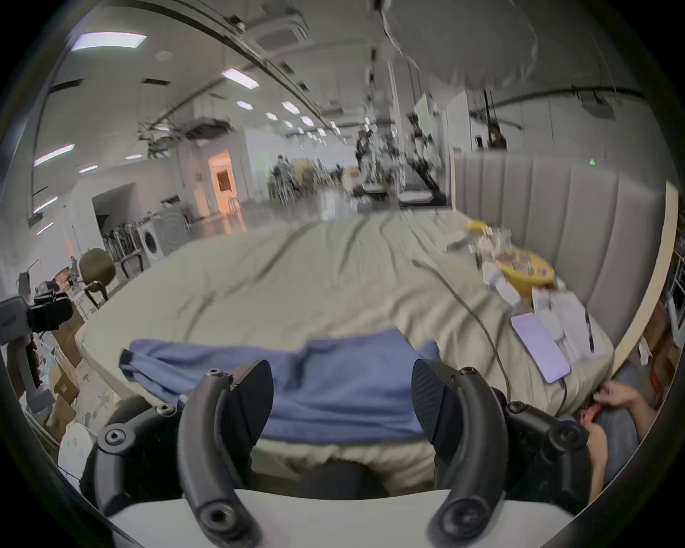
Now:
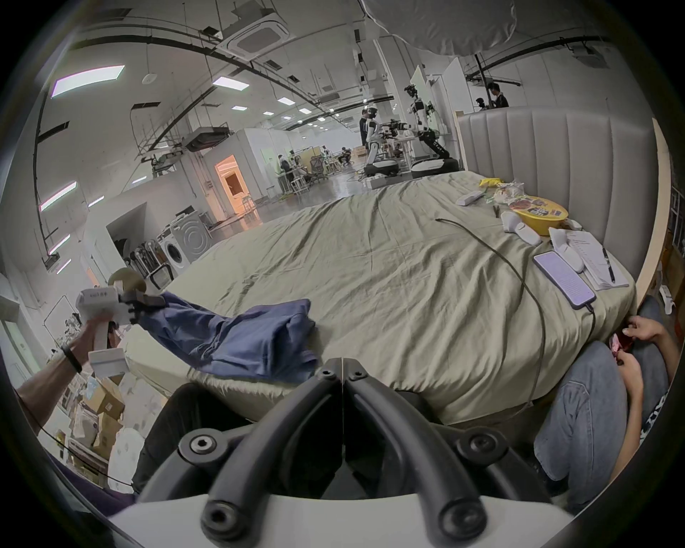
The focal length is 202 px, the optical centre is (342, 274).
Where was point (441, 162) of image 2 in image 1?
[430, 195]
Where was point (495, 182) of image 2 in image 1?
[481, 226]
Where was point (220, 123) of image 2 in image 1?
[222, 117]
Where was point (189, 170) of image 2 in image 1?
[183, 158]
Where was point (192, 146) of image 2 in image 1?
[191, 134]
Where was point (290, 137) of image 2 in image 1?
[288, 144]
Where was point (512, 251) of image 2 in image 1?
[488, 312]
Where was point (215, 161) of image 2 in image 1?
[210, 154]
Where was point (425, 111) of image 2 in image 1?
[423, 141]
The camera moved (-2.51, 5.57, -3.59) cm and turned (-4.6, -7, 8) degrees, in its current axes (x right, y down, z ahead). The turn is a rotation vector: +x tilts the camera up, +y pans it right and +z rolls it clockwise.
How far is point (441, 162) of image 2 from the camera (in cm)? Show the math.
In image 1: (430, 195)
Lens distortion: too large to triangulate
Depth by eye ≈ 233.0 cm
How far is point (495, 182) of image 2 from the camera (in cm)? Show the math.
In image 1: (481, 226)
Lens distortion: too large to triangulate
Depth by eye ≈ 64.4 cm
